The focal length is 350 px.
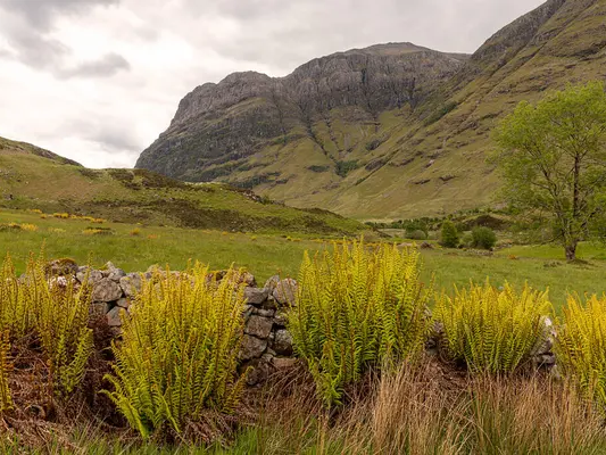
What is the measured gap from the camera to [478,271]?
1965cm

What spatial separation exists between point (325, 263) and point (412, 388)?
2261 millimetres

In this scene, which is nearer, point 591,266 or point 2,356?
point 2,356

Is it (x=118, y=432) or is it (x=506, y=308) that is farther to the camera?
(x=506, y=308)

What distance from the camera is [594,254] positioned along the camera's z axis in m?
38.0

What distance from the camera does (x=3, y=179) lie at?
50974 mm

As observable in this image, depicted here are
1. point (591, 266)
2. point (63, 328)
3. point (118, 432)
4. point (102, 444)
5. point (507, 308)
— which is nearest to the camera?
point (102, 444)

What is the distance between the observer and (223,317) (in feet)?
13.3

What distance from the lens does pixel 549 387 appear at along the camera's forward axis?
4.27m

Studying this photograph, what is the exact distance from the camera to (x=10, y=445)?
3.05m

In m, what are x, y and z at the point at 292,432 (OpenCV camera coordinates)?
(-0.10, 2.07, 3.53)

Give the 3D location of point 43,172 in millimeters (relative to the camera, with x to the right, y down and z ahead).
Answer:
(-42879, -9098, 57306)

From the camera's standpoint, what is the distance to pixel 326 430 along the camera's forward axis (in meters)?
3.64

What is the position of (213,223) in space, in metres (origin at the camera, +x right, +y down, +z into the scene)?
(-12.79, -0.55, 49.66)

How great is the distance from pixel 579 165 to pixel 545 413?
113 feet

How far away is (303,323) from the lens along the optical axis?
15.9ft

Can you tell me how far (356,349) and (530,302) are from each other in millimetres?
3113

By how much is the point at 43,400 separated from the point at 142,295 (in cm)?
142

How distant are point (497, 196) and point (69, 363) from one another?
34613 mm

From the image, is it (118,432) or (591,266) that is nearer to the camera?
(118,432)

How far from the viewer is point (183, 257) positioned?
14.5 metres

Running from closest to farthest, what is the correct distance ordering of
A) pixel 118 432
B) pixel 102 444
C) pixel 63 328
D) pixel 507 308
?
1. pixel 102 444
2. pixel 118 432
3. pixel 63 328
4. pixel 507 308

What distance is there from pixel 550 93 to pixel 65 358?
133ft
